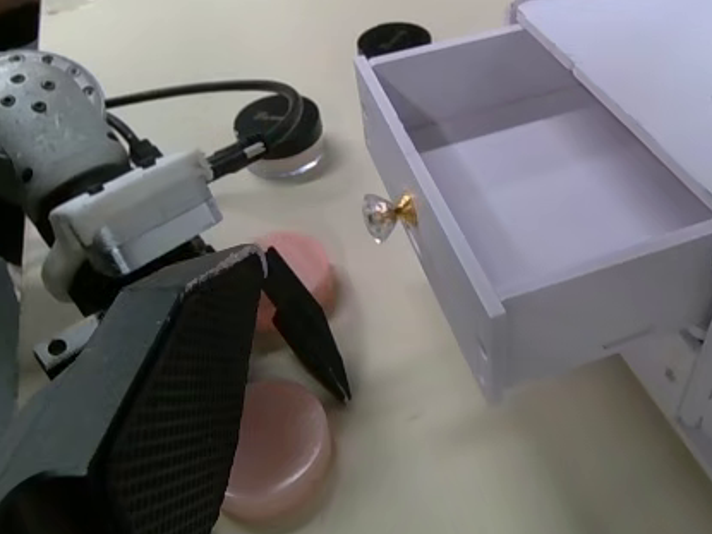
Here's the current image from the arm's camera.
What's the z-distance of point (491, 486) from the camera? Around 0.271 metres
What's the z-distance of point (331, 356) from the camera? Around 0.306 metres
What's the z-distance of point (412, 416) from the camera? Around 0.297 metres
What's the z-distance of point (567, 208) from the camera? Around 0.259 metres
